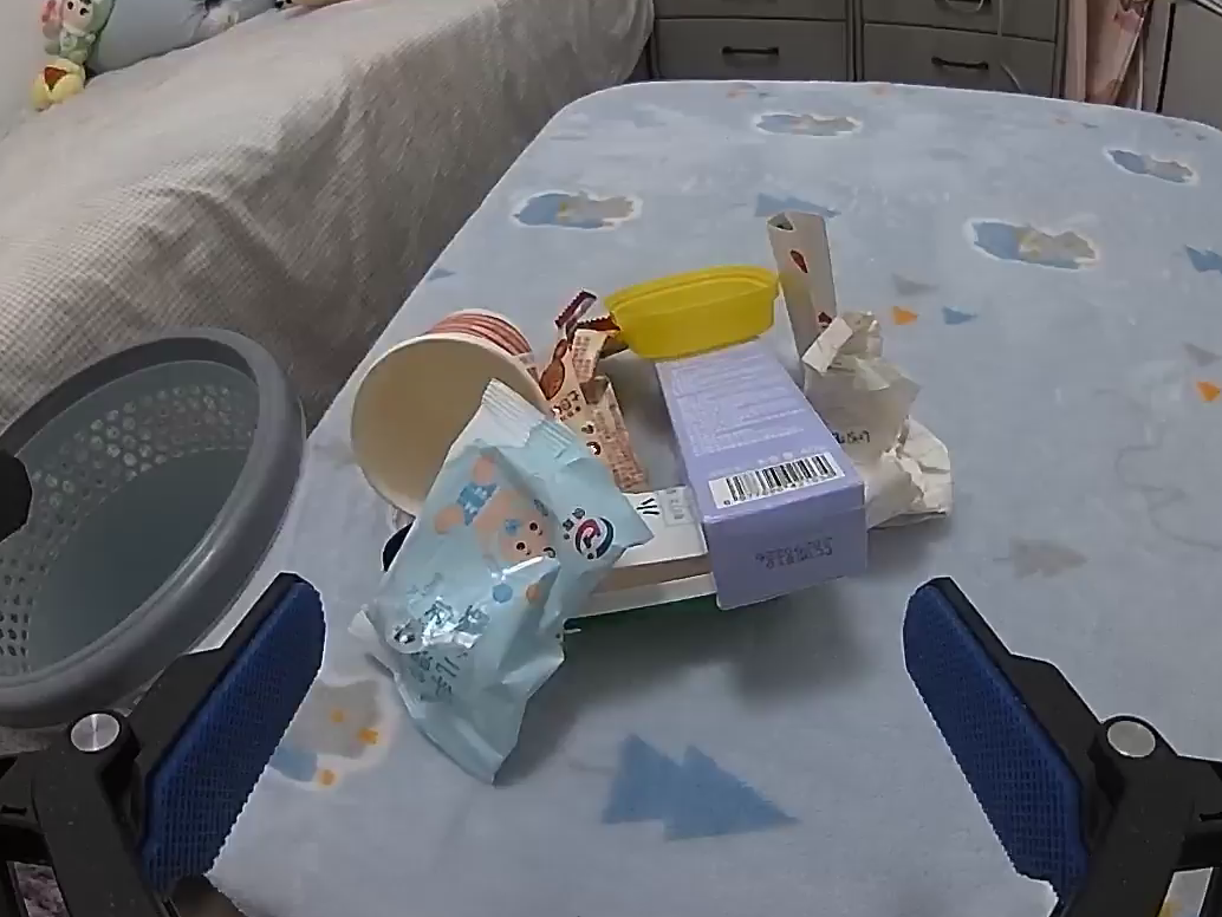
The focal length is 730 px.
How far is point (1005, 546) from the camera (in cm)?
23.8
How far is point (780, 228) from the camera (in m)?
0.270
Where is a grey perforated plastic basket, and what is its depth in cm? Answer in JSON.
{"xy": [164, 454], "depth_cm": 43.6}
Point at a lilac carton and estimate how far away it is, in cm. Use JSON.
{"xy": [781, 496], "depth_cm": 18.2}
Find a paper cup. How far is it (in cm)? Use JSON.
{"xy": [421, 390], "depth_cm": 24.2}
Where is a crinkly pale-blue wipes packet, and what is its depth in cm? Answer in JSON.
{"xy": [526, 518], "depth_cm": 20.9}
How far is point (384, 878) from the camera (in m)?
0.175
